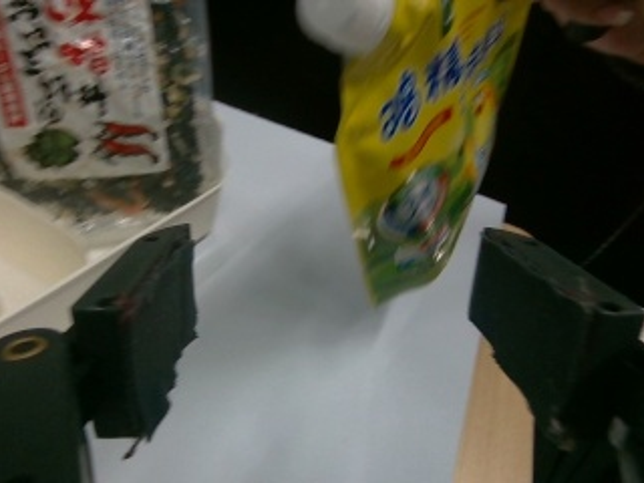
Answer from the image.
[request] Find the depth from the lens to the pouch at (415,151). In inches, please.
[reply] 8 inches
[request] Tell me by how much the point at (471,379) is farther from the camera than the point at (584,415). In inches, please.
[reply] 9 inches
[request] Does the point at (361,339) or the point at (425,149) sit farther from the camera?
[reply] the point at (361,339)
